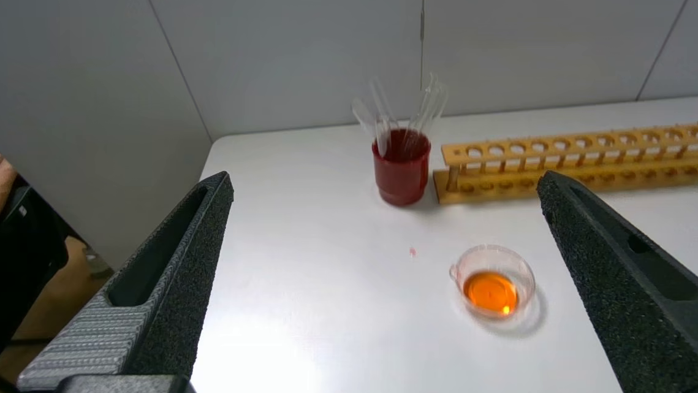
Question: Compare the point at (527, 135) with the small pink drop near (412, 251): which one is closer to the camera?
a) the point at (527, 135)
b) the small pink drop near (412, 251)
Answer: b

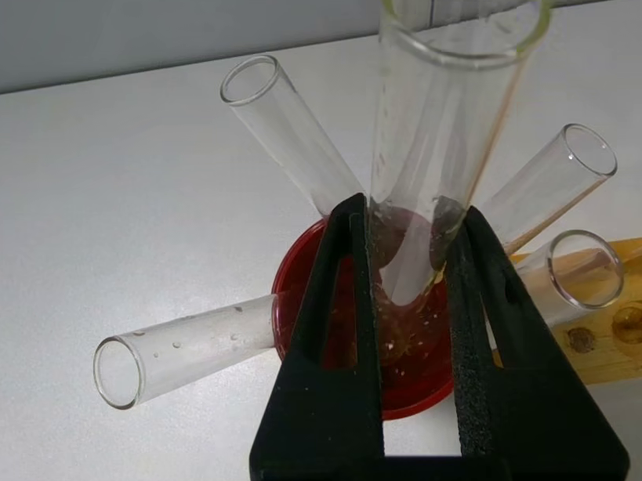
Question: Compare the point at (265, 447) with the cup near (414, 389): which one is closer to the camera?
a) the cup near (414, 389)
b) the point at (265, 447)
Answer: b

